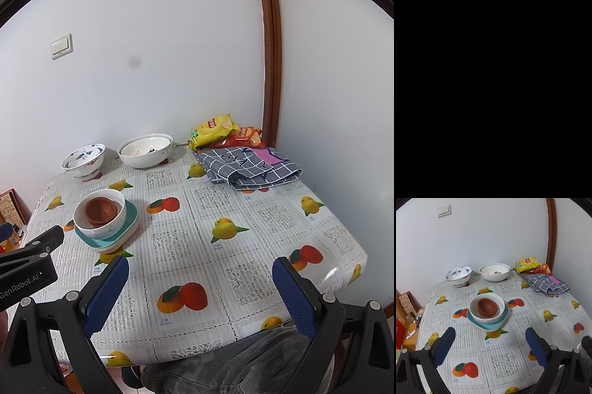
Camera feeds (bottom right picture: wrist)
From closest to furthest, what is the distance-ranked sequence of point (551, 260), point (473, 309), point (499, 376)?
point (499, 376) → point (473, 309) → point (551, 260)

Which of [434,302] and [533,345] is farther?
[434,302]

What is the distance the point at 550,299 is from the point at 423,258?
844mm

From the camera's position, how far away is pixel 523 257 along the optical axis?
2.212 ft

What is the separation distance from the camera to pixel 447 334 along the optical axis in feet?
0.286

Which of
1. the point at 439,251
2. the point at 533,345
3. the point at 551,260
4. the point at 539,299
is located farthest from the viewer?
the point at 551,260

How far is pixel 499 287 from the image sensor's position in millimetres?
516

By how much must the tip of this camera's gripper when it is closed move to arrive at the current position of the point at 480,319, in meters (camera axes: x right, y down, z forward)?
(-0.034, 0.027, 0.144)

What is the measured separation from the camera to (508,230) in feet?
1.728

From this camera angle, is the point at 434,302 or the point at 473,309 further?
the point at 434,302

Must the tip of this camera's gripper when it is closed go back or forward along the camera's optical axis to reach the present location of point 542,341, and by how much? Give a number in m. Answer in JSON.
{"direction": "back", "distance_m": 0.051}

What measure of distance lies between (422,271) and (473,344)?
0.636 metres

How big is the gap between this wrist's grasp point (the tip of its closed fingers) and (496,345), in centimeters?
18.3

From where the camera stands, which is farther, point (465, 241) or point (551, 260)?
point (551, 260)

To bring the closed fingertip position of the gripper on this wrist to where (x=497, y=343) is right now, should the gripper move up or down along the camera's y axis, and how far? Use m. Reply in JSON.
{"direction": "down", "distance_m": 0.110}

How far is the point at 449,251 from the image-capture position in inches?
20.37

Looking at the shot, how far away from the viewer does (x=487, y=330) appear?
0.282 m

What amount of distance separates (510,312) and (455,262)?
493 mm

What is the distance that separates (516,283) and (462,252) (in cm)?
40.5

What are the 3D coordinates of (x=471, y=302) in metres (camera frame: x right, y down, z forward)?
(-0.080, 0.023, 0.323)

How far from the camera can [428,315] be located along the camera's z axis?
376 millimetres

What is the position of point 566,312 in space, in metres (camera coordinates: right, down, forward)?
(0.357, 0.073, 0.349)

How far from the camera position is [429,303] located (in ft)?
1.449

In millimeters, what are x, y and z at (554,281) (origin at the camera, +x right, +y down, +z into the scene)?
(389, -100, 499)

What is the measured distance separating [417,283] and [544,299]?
88.9 cm

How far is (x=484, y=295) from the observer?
35.5 centimetres

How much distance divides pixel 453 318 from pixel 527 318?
0.309 metres
